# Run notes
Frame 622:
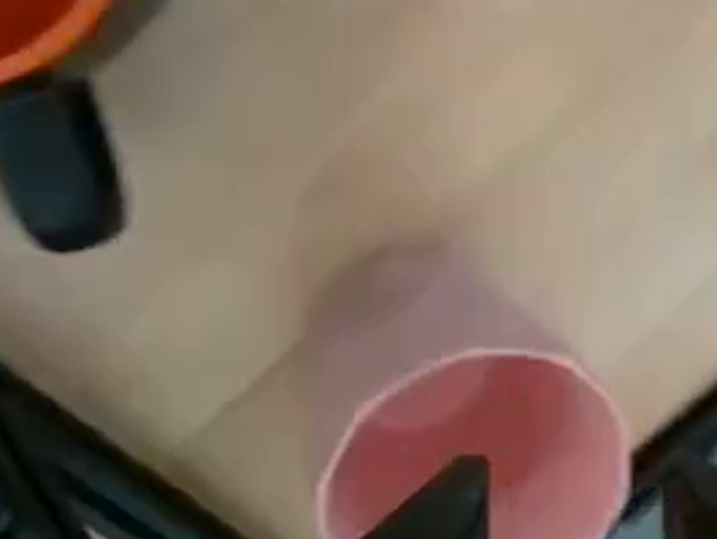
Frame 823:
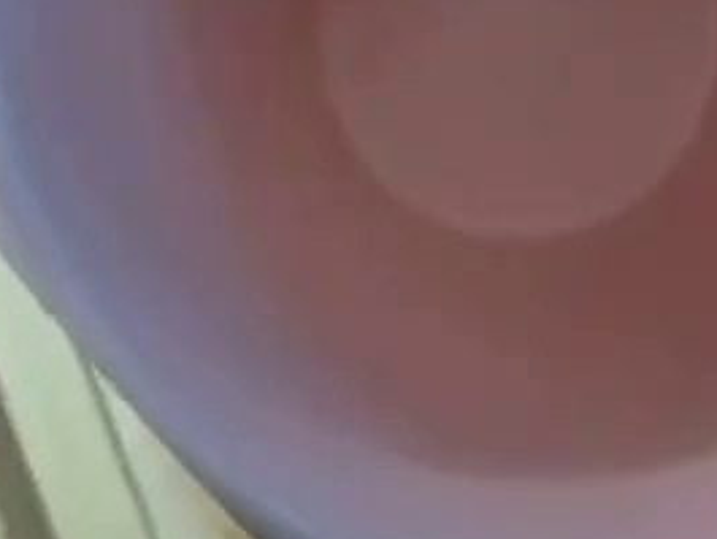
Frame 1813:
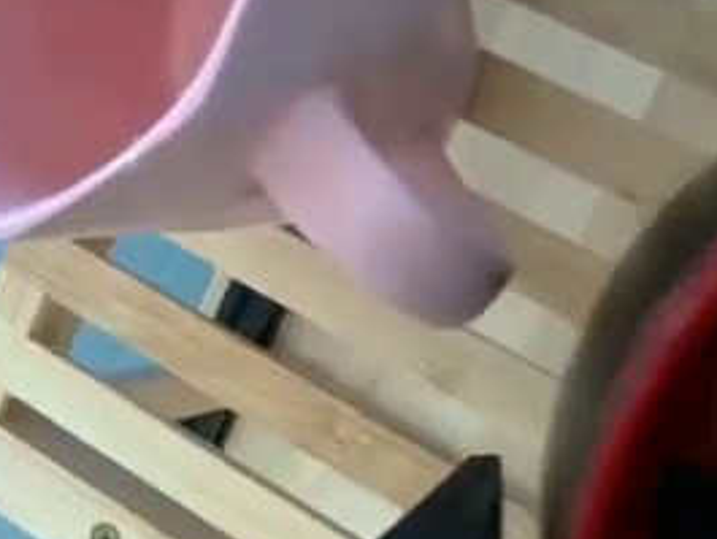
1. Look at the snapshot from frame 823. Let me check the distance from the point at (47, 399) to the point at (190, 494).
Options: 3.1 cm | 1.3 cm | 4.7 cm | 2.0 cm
3.1 cm
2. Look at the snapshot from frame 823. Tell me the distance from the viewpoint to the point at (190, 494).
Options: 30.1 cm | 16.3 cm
16.3 cm
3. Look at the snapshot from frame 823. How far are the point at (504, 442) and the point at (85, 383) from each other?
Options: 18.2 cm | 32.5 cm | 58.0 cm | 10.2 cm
10.2 cm
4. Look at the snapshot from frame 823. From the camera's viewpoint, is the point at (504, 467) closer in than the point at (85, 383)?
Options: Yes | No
Yes
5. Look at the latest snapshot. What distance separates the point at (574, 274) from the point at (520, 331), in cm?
1.7 cm.
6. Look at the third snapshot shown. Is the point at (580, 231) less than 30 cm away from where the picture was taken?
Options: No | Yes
Yes
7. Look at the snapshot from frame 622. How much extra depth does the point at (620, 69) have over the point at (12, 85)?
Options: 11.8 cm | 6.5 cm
11.8 cm
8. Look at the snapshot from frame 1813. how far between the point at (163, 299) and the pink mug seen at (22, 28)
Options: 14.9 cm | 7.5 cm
7.5 cm
